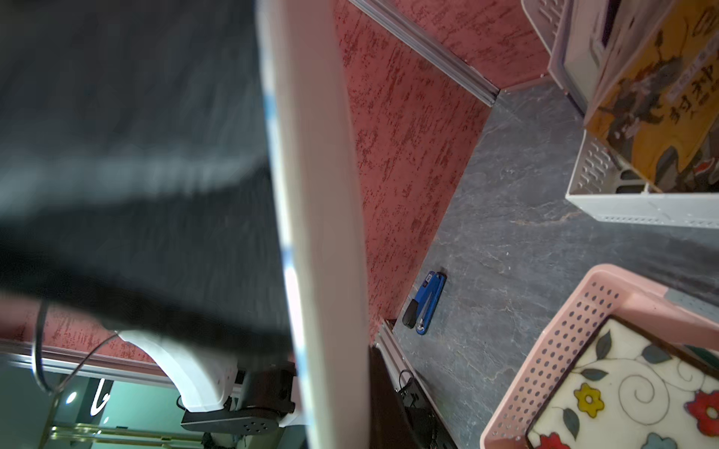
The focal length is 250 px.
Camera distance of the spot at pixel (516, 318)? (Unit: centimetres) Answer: around 46 centimetres
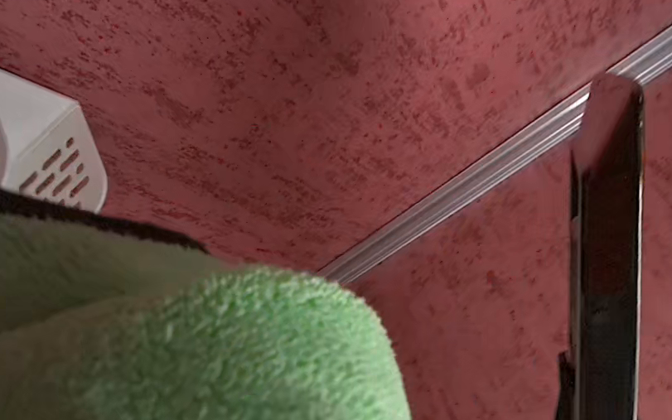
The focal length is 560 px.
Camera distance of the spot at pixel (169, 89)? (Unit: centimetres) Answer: around 49 centimetres
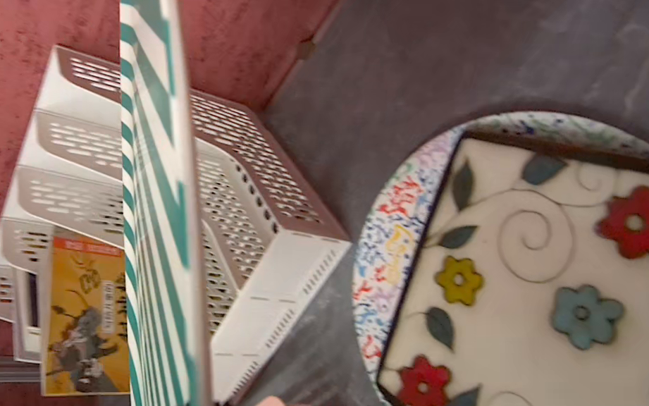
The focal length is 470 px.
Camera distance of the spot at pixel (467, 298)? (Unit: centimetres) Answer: around 39 centimetres
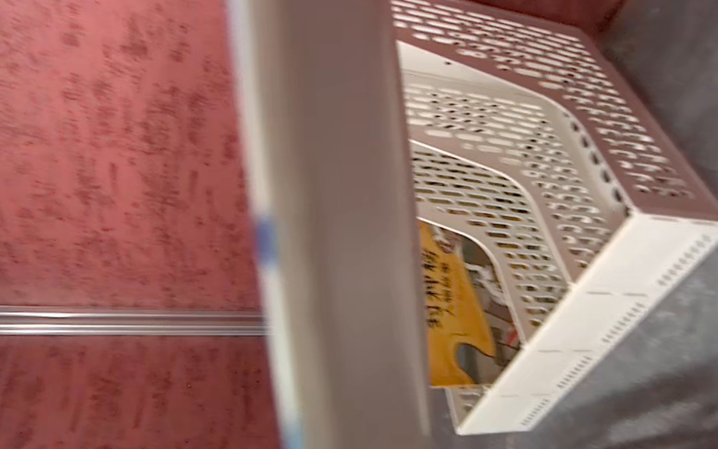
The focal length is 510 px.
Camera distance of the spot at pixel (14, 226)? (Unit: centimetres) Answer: around 71 centimetres
